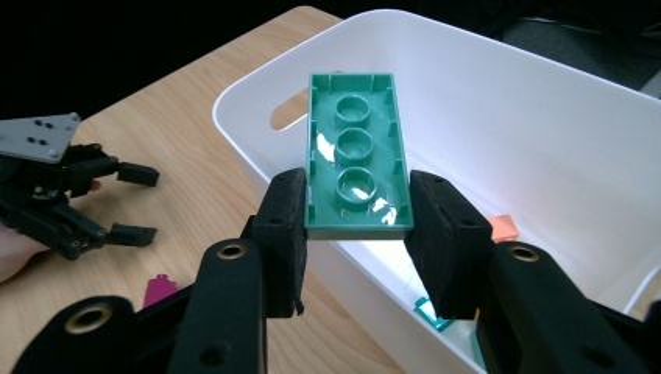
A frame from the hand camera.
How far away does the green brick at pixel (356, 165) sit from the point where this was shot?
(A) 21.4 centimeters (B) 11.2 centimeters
(B) 11.2 centimeters

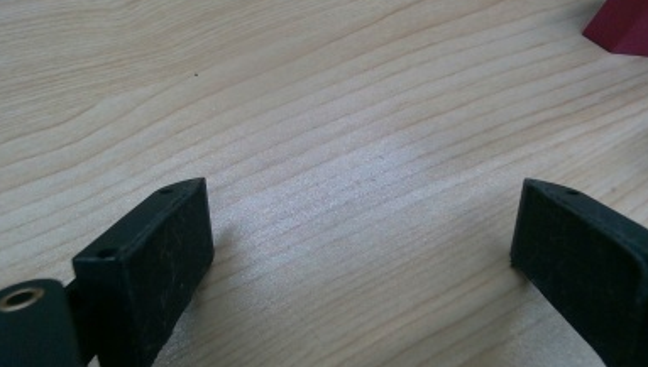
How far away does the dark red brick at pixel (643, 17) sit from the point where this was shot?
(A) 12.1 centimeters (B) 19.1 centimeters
(A) 12.1 centimeters

